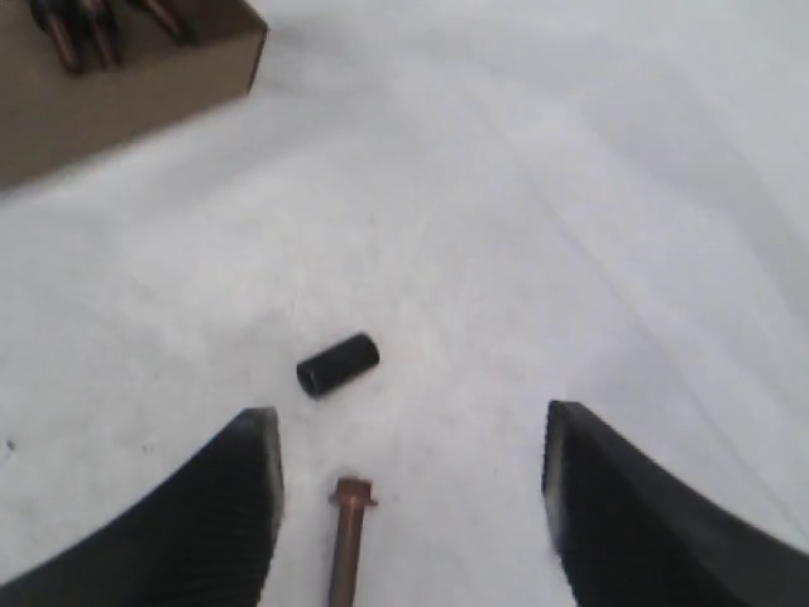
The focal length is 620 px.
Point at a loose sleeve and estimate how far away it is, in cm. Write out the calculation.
Pixel: (338, 364)
Edges: (301, 385), (375, 344)
Apparent size = √((375 - 301)² + (385 - 344)²) = 85 px
Physical size ≈ 4.3 cm
Depth = focal length · physical size / apparent size = 620 · 4.3 / 85 = 31.4 cm
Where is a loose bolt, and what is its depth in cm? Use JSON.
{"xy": [350, 545], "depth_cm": 26.0}
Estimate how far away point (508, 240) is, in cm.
38.8
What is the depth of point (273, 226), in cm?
31.9
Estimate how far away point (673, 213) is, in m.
0.477
